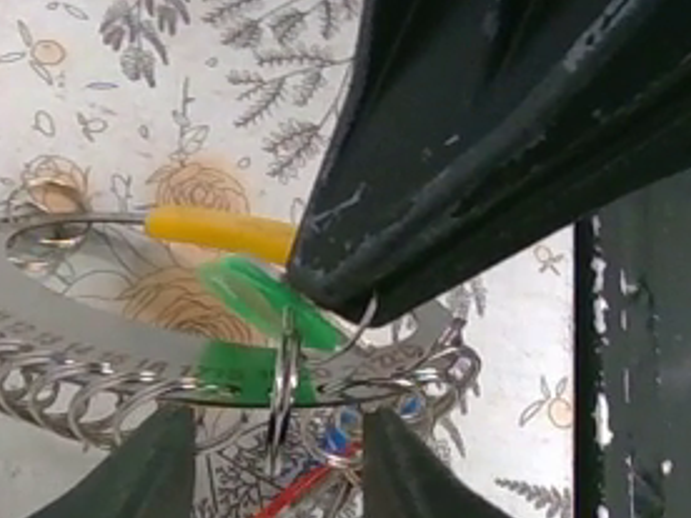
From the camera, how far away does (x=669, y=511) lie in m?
0.263

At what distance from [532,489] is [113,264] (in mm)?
123

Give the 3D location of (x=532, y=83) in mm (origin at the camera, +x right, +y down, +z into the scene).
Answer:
(21, -19, 111)

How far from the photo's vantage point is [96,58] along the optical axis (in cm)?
28.1

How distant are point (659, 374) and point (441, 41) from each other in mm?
187

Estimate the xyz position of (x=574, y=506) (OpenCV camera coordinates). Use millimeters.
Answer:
(60, 66, 258)

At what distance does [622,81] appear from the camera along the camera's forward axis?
0.103 m

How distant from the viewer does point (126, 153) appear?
0.268 m

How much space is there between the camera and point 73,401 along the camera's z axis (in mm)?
161

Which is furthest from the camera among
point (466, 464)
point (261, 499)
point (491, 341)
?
point (491, 341)

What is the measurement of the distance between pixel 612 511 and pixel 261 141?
0.141 metres

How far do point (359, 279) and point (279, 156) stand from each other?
0.538ft

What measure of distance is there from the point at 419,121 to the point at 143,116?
0.167m

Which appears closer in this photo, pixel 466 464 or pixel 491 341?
pixel 466 464

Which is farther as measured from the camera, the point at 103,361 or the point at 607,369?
the point at 607,369

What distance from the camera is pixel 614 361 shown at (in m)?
0.284

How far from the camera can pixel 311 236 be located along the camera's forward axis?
0.434ft

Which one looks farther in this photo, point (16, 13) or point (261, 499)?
point (16, 13)

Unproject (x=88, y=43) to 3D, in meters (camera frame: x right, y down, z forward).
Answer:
(-0.075, -0.063, 0.283)

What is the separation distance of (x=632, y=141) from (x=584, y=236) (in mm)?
201

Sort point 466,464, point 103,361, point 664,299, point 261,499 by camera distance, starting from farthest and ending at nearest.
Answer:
point 664,299 > point 466,464 > point 261,499 > point 103,361

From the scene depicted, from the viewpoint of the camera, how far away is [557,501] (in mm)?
255

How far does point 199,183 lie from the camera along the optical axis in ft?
0.887
